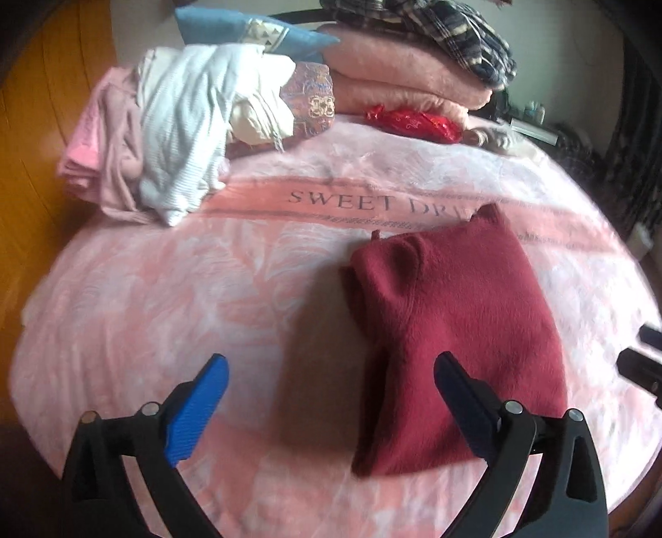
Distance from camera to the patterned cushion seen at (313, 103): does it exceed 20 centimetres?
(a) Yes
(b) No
a
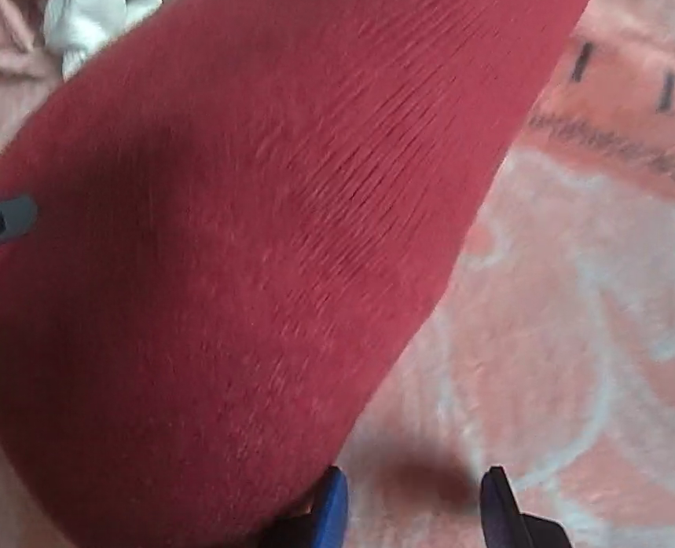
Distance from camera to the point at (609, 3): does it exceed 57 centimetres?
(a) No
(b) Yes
a
